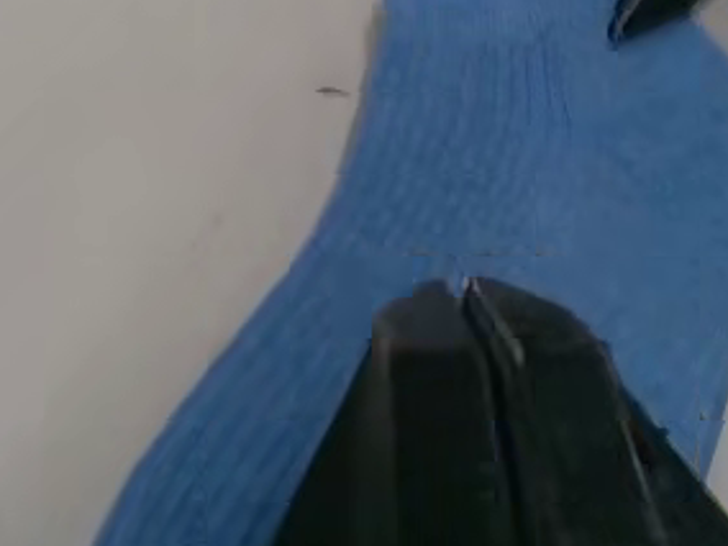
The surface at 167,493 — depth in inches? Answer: 4.3 inches
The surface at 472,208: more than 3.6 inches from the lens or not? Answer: Yes
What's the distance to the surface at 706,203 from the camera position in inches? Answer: 6.6 inches
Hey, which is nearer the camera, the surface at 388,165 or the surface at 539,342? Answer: The surface at 539,342
